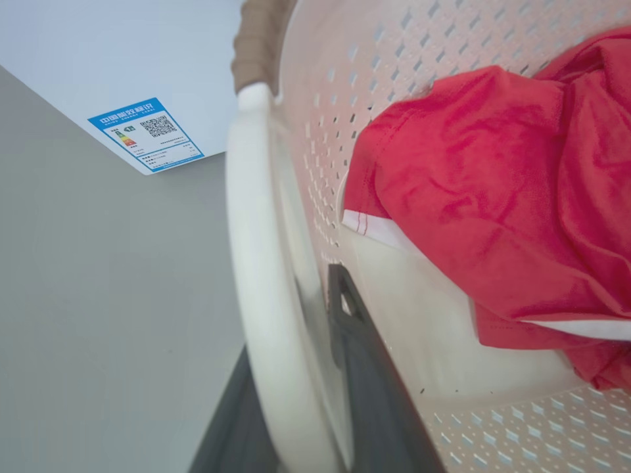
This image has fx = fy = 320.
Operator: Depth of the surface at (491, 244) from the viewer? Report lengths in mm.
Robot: Roughly 201 millimeters.
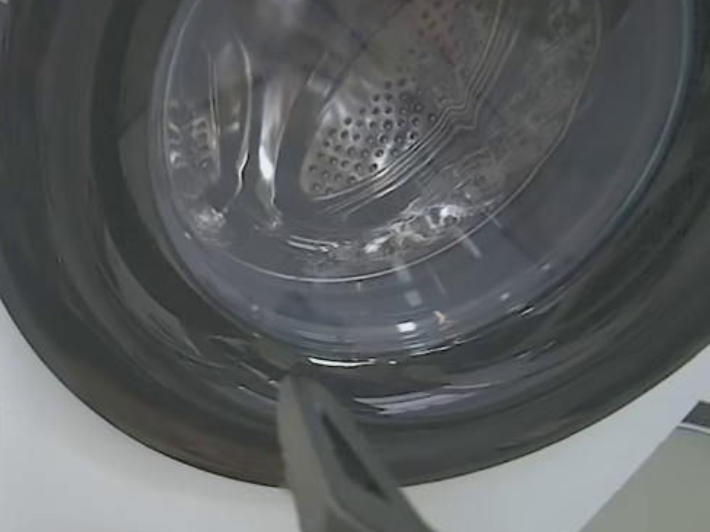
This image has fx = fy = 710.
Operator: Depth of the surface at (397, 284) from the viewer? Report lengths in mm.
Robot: Roughly 568 millimeters.
